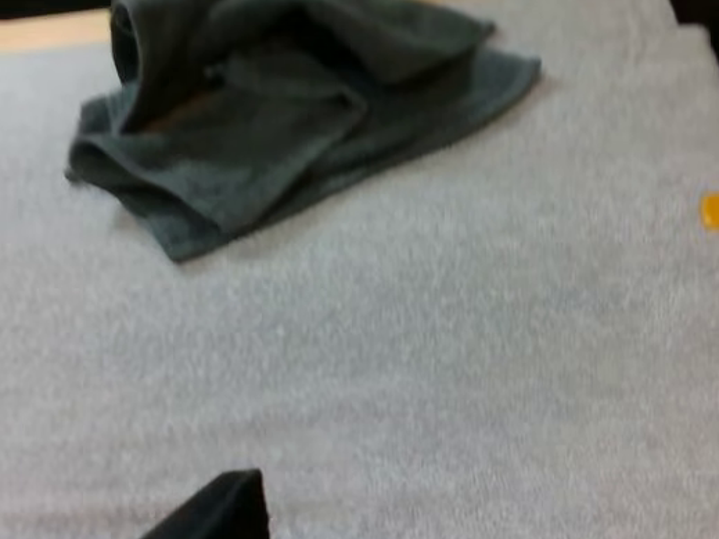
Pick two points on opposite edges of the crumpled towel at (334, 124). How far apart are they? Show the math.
Real span: about 25.6 cm
Edges: (78, 124), (488, 124)
Apparent span = 488 - 78 = 410 px
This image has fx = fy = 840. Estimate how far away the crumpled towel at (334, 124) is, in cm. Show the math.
Depth = focal length * real span / apparent span = 840 * 25.6 / 410 = 52.4 cm
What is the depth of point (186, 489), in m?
0.396
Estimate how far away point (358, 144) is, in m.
0.514
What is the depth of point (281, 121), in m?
0.527
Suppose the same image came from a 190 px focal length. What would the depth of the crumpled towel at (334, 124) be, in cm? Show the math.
Depth = focal length * real span / apparent span = 190 * 25.6 / 410 = 11.9 cm
